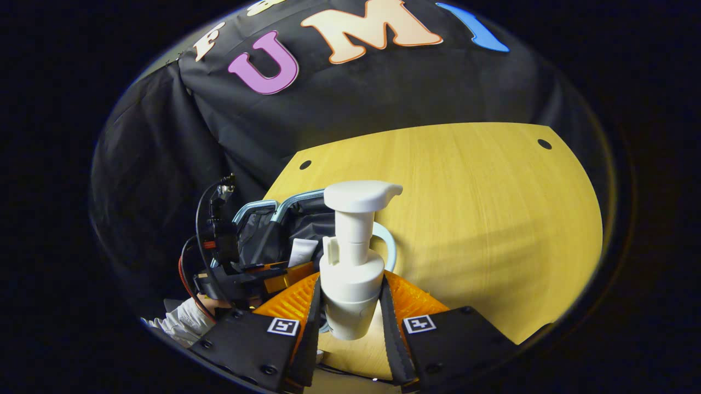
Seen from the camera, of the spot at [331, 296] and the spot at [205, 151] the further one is the spot at [205, 151].
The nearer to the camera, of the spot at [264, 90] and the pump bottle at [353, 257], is the pump bottle at [353, 257].
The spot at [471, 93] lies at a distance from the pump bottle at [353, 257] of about 65.2 cm.
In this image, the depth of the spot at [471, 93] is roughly 36.7 cm.
